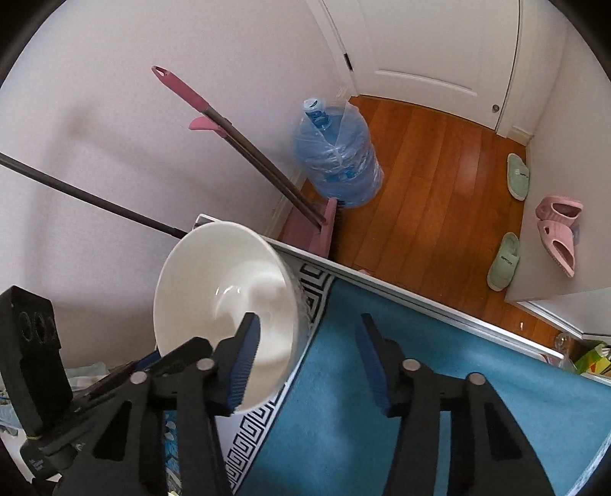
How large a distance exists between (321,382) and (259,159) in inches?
15.96

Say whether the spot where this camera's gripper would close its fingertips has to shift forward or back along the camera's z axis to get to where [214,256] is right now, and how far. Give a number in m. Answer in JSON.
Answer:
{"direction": "forward", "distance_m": 0.026}

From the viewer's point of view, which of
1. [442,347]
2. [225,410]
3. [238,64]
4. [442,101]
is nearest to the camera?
[225,410]

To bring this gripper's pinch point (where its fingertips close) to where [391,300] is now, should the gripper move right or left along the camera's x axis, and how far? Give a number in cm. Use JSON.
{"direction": "right", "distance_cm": 5.1}

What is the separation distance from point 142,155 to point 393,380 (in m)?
0.613

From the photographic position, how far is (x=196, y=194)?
61.2 cm

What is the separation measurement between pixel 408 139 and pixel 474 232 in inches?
19.30

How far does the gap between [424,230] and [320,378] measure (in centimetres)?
78.3

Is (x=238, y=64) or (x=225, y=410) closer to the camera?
(x=225, y=410)

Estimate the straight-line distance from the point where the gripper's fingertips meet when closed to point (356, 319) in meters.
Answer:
0.034

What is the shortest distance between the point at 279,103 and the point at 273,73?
12.0 cm

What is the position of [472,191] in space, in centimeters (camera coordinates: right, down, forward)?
(65.3, -26.4, 71.6)

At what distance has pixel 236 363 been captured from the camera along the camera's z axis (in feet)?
0.258

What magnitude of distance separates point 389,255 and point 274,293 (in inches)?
28.85

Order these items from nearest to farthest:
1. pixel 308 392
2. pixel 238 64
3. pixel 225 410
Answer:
pixel 225 410, pixel 308 392, pixel 238 64

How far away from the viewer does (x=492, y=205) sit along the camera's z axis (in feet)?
2.213

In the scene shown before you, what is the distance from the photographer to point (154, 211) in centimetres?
51.6

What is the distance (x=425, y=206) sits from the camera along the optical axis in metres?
0.787

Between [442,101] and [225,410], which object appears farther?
[442,101]

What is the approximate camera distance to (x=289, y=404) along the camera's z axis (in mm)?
148

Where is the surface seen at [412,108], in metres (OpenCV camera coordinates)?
(0.520, -0.728, 0.875)

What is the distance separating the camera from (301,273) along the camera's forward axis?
0.161 m

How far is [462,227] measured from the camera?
0.715 m

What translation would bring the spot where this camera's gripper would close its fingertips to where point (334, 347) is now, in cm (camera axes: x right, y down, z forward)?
(1.8, 2.1, 1.5)

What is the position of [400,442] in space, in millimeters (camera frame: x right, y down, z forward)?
(26, 50, 45)

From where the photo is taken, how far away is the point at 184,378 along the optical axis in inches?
2.54
